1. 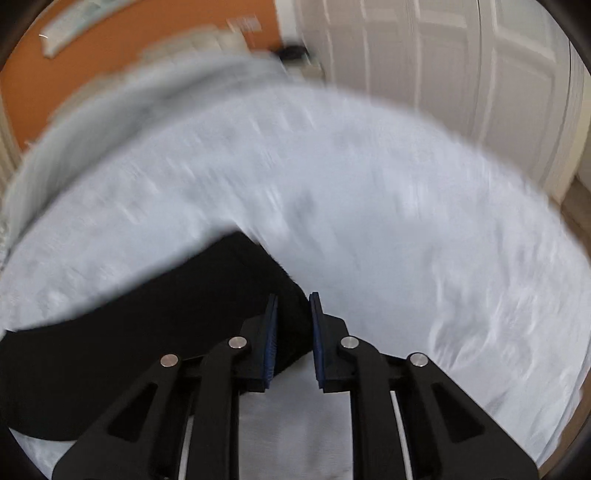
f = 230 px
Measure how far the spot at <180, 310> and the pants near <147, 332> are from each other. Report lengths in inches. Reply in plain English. About 1.5 inches.
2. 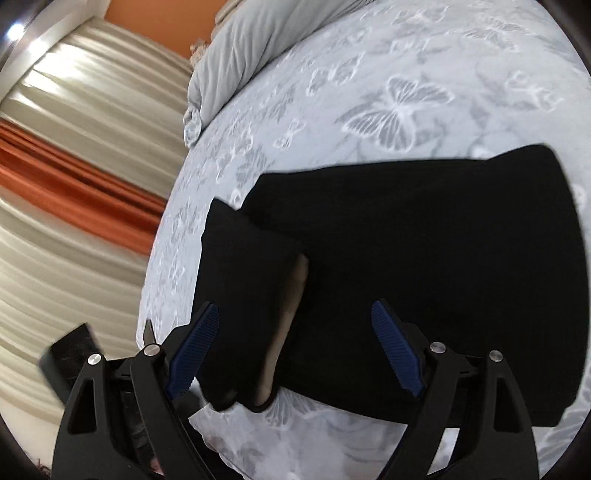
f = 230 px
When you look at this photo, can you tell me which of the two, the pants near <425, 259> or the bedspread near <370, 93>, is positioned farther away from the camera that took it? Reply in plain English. Looks like the bedspread.
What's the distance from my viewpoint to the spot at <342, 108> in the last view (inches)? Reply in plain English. Its depth is about 10.6 inches.
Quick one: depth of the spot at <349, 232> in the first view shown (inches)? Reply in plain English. Roughly 7.7 inches.
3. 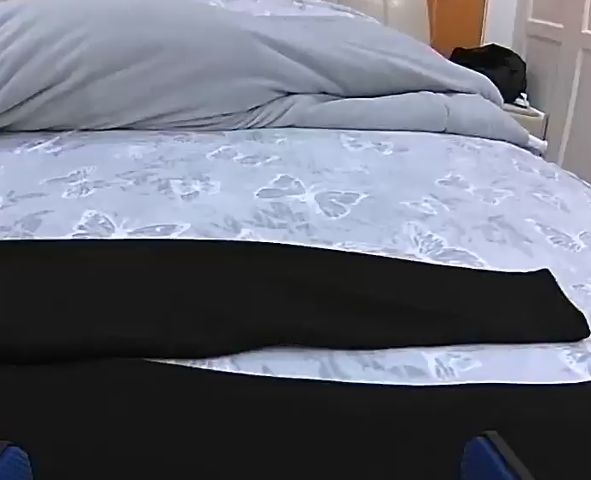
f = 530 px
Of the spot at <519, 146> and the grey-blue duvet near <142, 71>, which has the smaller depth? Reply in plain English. The grey-blue duvet near <142, 71>, by the look of it.
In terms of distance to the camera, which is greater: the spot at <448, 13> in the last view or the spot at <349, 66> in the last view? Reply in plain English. Looks like the spot at <448, 13> in the last view.
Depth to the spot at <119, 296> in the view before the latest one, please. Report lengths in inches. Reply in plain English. Maybe 43.2 inches.
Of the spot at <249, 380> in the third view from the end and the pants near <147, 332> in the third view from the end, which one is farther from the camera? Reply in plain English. The pants near <147, 332> in the third view from the end is the more distant one.
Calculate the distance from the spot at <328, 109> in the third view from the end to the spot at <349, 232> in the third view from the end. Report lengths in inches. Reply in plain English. I get 13.9 inches.
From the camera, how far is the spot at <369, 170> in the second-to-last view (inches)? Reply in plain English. Its depth is about 7.7 inches.
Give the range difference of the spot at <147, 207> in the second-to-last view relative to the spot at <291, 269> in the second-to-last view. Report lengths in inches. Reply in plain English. It's 43.0 inches farther away.
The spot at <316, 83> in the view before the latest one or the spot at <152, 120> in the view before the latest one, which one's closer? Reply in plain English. The spot at <316, 83> in the view before the latest one is closest.
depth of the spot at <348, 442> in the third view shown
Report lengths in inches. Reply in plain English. 11.5 inches.
